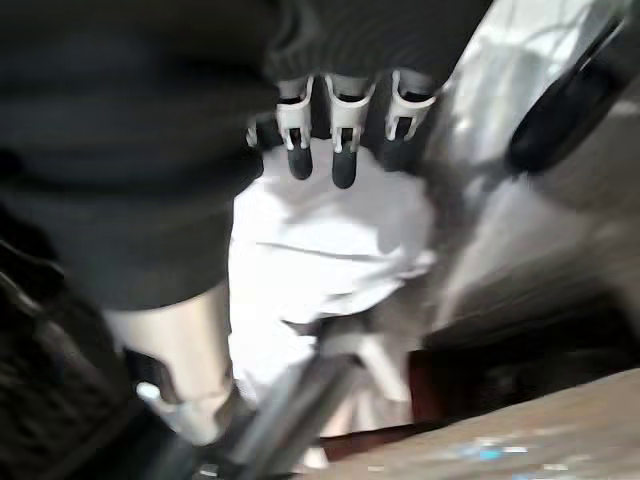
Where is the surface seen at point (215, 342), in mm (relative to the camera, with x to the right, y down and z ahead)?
(-24, 23, 84)

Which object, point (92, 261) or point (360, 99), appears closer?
point (92, 261)

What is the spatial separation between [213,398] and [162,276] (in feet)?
0.144

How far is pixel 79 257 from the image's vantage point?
2.38 inches

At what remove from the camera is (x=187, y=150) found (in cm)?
5.2

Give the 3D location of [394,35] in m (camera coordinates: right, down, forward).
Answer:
(0.016, -0.040, 0.058)

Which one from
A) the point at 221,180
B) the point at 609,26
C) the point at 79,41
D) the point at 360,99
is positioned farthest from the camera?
the point at 609,26

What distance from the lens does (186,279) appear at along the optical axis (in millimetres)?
69

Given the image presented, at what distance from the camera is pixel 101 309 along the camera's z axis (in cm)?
7.2

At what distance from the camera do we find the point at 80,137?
45 millimetres

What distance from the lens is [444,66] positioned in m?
0.068

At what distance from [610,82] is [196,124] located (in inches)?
9.47

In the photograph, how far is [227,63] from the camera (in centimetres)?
5.0

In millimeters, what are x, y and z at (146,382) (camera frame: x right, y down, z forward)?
(-42, 33, 83)

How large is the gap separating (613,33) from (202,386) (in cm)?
26.6

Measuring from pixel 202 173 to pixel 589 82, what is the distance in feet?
0.777

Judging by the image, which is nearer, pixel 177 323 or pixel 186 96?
pixel 186 96

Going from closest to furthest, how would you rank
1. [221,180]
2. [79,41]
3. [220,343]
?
1. [79,41]
2. [221,180]
3. [220,343]

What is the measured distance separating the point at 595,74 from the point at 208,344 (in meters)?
0.249

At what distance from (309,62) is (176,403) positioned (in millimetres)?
89

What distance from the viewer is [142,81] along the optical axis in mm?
43

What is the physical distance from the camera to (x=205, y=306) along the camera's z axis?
77 mm

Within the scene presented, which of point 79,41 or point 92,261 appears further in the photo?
point 92,261
